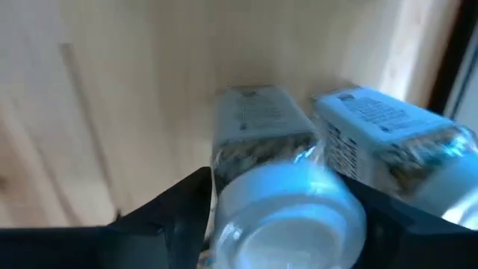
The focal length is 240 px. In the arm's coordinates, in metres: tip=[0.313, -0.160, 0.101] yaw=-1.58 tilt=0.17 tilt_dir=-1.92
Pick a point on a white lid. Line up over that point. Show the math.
White lid: at (291, 215)
Spot straight below the gripper: (267, 176)
Offset right in the image ≈ -0.004 m
Offset up in the image ≈ 0.016 m (measured in the arm's xy plane; from this camera angle, the point appears below the landing spot)
Image right, in the arm's axes = (cos(yaw), sin(yaw)) = (cos(-1.58), sin(-1.58)) = (-0.009, -1.000)
Image up, in the arm's axes = (-sin(yaw), cos(yaw)) = (1.000, -0.009)
Move = offset right × image right + offset up × image up = -0.004 × (-0.009, -1.000) + 0.016 × (1.000, -0.009) = (0.016, 0.004) m
Target = tip + move = (0.313, -0.160) + (0.016, 0.004) = (0.329, -0.156) m
Length of the move = √(0.016² + 0.004²) = 0.016 m
Lined up before the move (within 0.02 m)? 0.016 < 0.02, so yes
